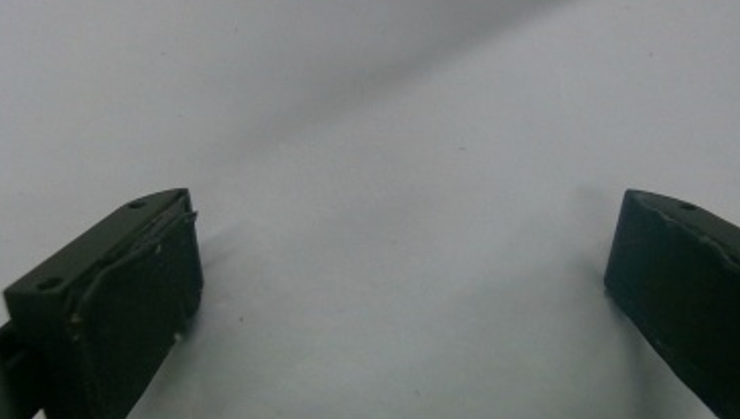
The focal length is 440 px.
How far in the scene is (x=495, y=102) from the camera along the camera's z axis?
0.391ft

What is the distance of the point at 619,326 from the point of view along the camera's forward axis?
9.5 cm

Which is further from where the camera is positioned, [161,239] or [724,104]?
[724,104]

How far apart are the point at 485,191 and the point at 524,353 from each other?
39 millimetres

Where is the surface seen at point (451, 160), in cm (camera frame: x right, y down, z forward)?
(2.1, -1.2, 11.2)

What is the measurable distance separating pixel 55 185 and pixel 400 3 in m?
0.108

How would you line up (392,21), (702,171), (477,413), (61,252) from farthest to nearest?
(392,21)
(702,171)
(477,413)
(61,252)

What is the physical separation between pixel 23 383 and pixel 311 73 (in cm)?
9.5

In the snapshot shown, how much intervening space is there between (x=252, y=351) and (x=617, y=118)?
10.9cm

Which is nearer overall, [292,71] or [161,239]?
[161,239]

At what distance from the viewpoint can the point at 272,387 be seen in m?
0.091

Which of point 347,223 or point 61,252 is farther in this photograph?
point 347,223

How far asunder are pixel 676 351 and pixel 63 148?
0.464 feet

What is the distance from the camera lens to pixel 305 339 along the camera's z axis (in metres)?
0.095

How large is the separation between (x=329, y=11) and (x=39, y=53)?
0.278ft

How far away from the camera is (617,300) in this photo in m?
0.094

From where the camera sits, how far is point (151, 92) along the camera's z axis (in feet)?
0.402

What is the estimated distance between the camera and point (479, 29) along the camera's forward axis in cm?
13.0

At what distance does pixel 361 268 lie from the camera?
3.97 inches

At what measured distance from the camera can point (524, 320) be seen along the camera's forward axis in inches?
3.76

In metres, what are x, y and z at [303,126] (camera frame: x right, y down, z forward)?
(-0.018, -0.022, 0.117)

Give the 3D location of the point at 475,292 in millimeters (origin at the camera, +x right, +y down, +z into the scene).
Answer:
(24, 19, 98)

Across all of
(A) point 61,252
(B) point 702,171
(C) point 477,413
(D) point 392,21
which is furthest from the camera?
(D) point 392,21
